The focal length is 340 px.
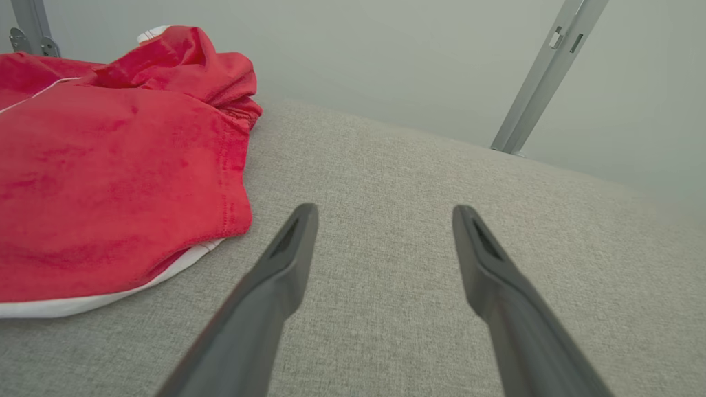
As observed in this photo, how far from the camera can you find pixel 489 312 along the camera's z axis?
0.08 metres

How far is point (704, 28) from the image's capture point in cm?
54.9

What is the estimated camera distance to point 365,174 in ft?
1.02

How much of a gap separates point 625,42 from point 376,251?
2.247ft

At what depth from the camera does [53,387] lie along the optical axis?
0.15m

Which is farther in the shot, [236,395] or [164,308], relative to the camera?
[164,308]

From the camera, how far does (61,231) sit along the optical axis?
17.0 cm

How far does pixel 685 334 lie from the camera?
234mm

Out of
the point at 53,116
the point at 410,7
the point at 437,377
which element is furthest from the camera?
the point at 410,7

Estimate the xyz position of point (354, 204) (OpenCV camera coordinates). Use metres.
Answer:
(0.002, 0.005, 0.273)

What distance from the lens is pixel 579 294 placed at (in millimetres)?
245

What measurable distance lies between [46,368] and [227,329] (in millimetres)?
153

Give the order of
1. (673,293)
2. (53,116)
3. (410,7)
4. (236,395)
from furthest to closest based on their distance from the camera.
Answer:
(410,7) > (673,293) > (53,116) > (236,395)

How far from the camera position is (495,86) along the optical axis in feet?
2.18

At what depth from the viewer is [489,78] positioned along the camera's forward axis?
65.4 cm

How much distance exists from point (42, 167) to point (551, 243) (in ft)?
1.18

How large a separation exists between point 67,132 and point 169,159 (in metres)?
0.06

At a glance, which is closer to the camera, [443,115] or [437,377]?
[437,377]

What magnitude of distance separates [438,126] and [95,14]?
728 mm

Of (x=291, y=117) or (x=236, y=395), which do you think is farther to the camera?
(x=291, y=117)

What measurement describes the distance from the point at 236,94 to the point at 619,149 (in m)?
0.81

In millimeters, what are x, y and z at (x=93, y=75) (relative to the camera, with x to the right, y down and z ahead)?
(-211, -100, 277)

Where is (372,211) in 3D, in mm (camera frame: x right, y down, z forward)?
(16, 10, 270)
